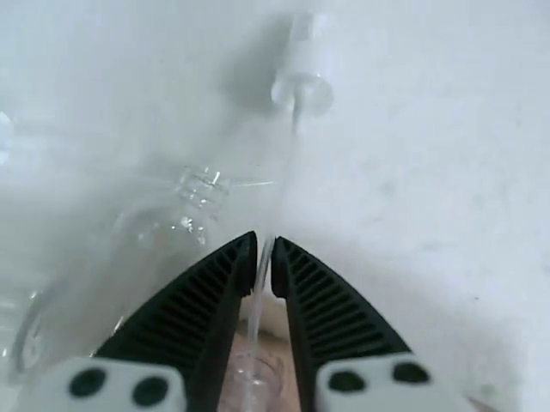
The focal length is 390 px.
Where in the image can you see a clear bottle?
(185, 202)

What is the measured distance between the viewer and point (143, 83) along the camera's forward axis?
168 mm

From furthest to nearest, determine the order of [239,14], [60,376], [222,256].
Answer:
[239,14]
[222,256]
[60,376]

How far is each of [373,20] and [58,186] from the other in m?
0.157

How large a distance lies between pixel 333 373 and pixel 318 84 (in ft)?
0.435

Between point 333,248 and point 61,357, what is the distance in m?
0.124

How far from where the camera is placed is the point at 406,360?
8.0cm

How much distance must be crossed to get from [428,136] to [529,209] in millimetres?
60

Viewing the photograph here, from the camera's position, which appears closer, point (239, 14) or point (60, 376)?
point (60, 376)

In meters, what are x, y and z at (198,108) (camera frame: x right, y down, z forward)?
(-0.037, -0.043, 0.170)

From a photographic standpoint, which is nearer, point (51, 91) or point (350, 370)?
point (350, 370)

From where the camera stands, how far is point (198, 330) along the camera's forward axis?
0.093 m

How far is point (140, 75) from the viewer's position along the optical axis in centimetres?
16.8

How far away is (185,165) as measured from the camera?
16.8 centimetres

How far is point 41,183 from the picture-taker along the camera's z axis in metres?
0.162

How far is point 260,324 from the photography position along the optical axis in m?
0.159

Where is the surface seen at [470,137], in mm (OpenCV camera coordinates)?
(88, -32, 182)

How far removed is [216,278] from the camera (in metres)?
0.114
